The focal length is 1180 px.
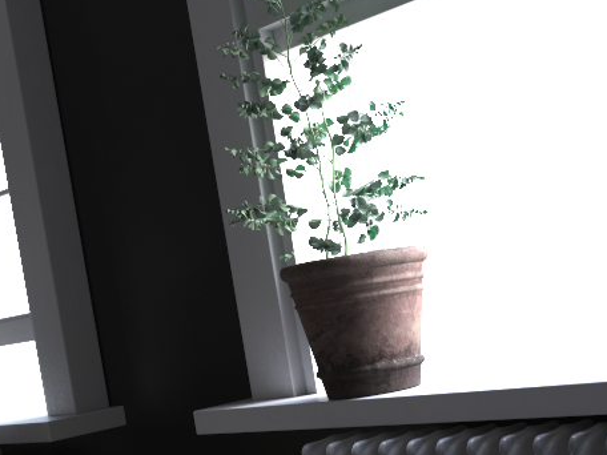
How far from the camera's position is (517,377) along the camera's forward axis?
2.70 m

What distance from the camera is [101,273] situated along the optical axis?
407cm

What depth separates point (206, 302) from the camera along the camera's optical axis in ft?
12.0

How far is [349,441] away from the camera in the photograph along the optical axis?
281cm

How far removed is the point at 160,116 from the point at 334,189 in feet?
3.20

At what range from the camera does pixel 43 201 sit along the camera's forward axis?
4058 millimetres

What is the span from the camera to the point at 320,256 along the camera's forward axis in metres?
3.26

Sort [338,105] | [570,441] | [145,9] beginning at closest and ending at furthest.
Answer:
[570,441]
[338,105]
[145,9]

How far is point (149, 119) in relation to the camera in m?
3.80

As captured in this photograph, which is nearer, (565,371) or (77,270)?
(565,371)

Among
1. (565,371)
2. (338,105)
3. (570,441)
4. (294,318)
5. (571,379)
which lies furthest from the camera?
(338,105)

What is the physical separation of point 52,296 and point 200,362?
0.65 metres

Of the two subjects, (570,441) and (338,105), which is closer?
(570,441)

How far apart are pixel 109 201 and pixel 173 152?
0.39 m

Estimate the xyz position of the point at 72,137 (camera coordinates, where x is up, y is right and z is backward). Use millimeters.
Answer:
(300, -784, -4127)

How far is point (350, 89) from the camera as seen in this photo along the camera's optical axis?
11.7 ft

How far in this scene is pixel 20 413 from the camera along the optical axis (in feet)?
15.2

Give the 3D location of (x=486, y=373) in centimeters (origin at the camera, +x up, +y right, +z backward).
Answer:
(-37, 46, -295)

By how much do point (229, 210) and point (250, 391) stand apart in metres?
0.87

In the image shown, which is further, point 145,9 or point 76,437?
point 76,437

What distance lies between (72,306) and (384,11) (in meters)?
1.67

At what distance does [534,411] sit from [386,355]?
1.62 feet

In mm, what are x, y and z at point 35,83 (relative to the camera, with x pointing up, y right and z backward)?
(480, -902, -4117)
